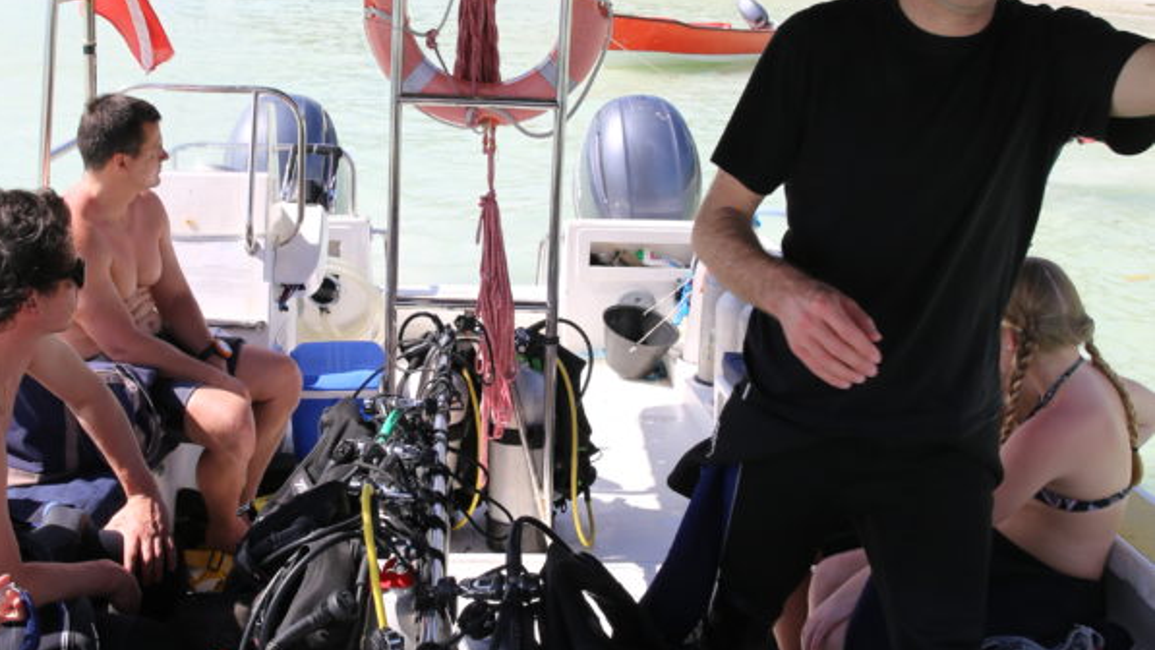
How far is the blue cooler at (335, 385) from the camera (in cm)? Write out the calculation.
Opposite edges: (300, 343), (300, 460)
True size ≈ 36.3 cm
Size in pixels = 460 − 343 = 117 px
Focal length ≈ 1320 px
Depth = focal length × true size / size in pixels = 1320 × 36.3 / 117 = 409.5 cm
